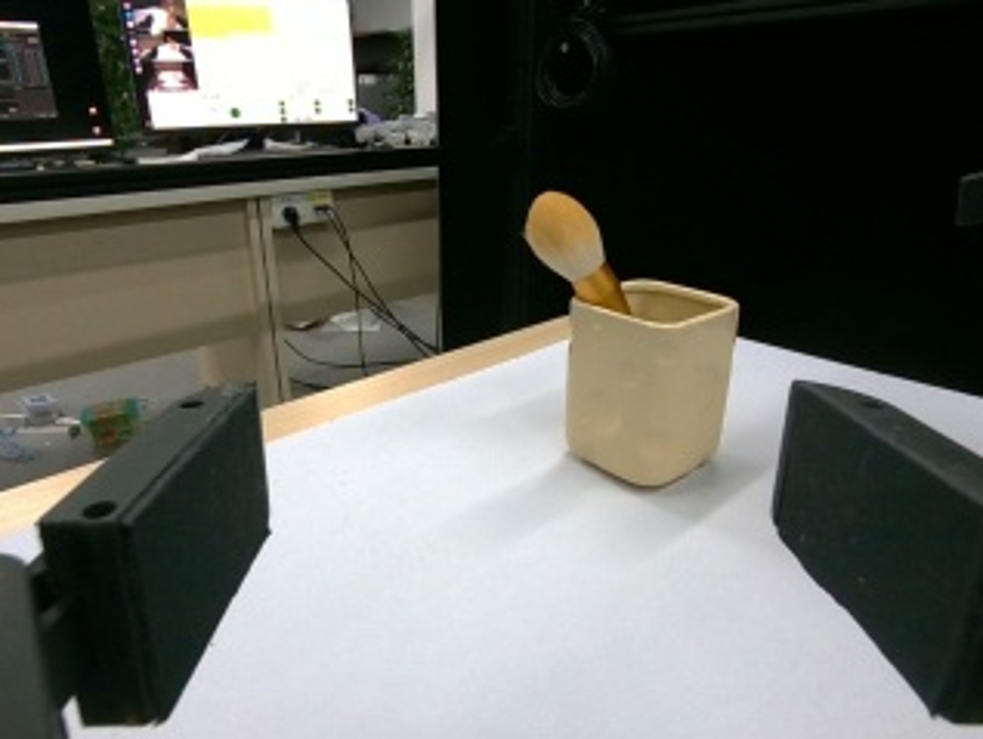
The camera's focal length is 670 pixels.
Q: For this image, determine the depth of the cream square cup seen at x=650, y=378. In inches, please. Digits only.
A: 15.1
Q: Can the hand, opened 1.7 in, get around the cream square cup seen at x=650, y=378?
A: no
